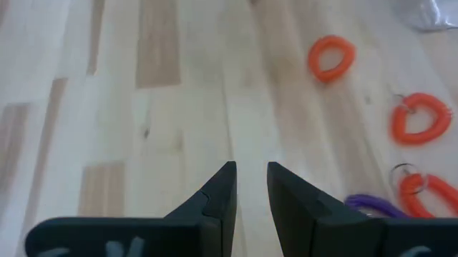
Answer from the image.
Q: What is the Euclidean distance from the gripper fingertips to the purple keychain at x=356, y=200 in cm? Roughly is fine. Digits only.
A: 12
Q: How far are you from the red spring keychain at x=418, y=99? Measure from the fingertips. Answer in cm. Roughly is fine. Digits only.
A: 20
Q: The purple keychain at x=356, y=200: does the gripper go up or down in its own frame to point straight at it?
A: down
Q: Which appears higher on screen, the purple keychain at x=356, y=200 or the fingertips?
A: the fingertips
